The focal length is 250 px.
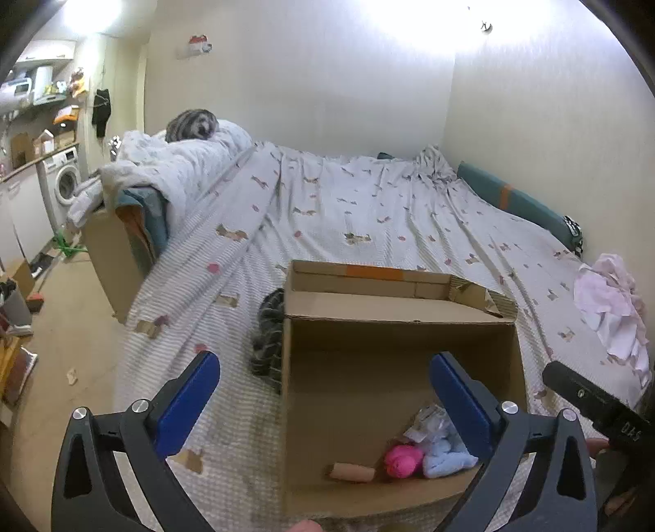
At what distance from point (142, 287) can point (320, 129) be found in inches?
57.74

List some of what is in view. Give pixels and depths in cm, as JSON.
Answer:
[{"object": "sheet", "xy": [369, 221], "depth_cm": 74.5}]

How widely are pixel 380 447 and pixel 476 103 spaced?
187.0cm

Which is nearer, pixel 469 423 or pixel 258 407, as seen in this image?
pixel 469 423

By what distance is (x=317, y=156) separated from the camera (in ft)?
3.926

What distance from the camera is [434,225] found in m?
0.833

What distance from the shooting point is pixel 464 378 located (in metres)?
0.082

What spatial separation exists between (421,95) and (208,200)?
65.23 inches

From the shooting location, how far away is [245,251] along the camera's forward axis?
0.557m

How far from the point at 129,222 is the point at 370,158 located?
1.341 metres

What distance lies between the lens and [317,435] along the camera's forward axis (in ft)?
0.843

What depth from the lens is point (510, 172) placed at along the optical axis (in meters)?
1.031

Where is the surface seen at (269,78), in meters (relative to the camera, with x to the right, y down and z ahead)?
(-0.337, -1.230, 1.164)

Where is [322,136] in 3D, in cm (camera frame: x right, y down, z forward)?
(-1.6, -93.1, 146.9)

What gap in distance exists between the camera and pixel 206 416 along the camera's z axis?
26.1 cm

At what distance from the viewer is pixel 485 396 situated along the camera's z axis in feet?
0.228

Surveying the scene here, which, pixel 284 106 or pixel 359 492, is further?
pixel 284 106

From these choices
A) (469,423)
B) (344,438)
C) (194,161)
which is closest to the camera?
(469,423)
